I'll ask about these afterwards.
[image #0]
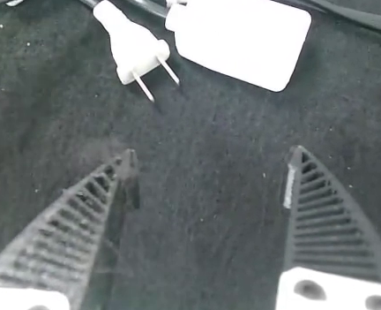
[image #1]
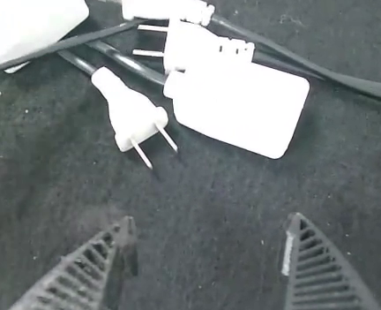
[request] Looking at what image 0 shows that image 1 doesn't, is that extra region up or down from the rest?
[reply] Down.
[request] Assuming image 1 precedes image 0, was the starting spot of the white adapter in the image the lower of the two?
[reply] Yes.
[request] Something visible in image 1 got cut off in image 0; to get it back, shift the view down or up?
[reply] Up.
